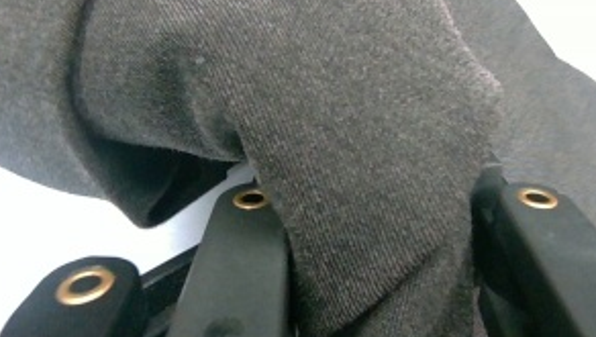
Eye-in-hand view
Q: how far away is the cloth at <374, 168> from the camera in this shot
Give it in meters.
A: Approximately 0.072 meters.
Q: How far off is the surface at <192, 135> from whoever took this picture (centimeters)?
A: It's roughly 7.9 centimeters from the lens.
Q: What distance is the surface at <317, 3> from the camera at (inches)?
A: Close to 2.7 inches.
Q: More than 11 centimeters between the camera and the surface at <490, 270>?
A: No
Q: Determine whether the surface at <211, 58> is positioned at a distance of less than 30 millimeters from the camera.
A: No
